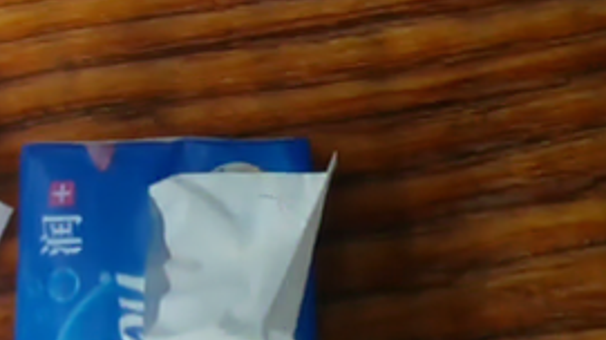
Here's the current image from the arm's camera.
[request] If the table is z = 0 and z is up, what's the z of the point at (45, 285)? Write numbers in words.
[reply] five centimetres
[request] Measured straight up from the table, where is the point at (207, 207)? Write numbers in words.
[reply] five centimetres
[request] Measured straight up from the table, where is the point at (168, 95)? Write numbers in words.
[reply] zero centimetres
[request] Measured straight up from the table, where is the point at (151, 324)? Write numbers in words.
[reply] five centimetres
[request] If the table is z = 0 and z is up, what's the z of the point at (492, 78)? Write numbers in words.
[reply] zero centimetres
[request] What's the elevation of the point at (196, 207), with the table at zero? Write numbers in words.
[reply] five centimetres
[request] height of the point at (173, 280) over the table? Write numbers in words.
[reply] five centimetres
